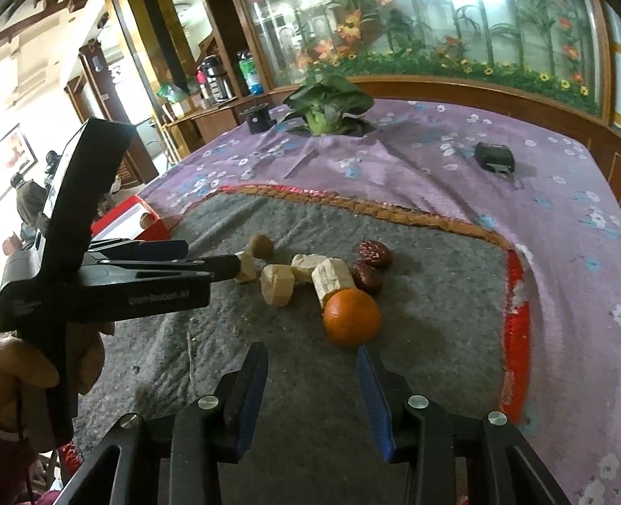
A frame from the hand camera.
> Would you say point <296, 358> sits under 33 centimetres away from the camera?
Yes
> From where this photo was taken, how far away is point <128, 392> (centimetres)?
16.6 centimetres
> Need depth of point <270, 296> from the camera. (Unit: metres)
0.189 metres
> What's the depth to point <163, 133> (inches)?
74.7 inches
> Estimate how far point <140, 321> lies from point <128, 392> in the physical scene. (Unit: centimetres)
7.3 centimetres
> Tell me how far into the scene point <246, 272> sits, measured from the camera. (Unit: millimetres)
217 millimetres
